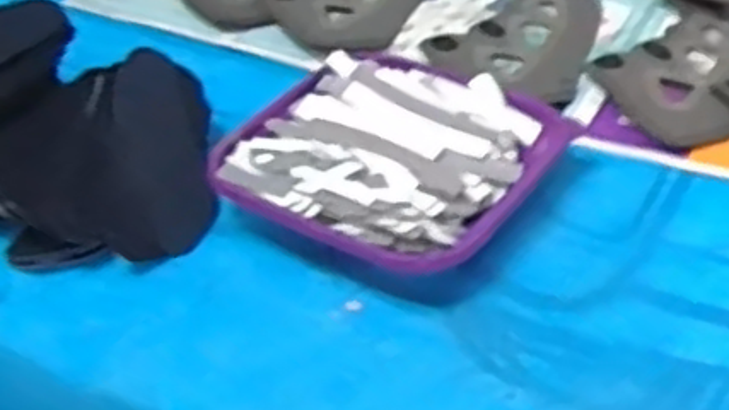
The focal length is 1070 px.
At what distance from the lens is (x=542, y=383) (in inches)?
21.89

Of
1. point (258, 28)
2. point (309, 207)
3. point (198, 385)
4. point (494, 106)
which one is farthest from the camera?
point (258, 28)

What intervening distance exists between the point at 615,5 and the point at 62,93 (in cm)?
43.8

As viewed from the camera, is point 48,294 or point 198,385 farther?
point 48,294

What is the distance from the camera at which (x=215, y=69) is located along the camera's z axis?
0.76m

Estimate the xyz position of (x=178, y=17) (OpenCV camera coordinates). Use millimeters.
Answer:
(-149, -150, 853)

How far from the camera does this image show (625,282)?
2.001 feet

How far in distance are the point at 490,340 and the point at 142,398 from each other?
0.19 meters

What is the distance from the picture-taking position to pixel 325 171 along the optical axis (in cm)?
64.0

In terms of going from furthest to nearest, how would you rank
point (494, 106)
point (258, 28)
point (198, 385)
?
point (258, 28)
point (494, 106)
point (198, 385)

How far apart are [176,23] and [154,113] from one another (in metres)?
0.20

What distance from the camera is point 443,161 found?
645 millimetres

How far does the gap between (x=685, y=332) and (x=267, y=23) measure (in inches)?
16.65

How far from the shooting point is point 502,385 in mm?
556

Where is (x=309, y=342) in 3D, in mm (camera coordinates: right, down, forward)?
(-29, 74, 576)

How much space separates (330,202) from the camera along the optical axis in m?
0.61

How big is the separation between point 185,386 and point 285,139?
179 millimetres

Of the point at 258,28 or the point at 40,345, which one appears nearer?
the point at 40,345

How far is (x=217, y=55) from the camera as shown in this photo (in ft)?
2.56

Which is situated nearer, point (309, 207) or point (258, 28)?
point (309, 207)

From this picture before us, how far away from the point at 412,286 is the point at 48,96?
267mm

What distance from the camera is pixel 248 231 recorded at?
25.40 inches

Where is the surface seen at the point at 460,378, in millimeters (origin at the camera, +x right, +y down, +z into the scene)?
(50, 91, 560)
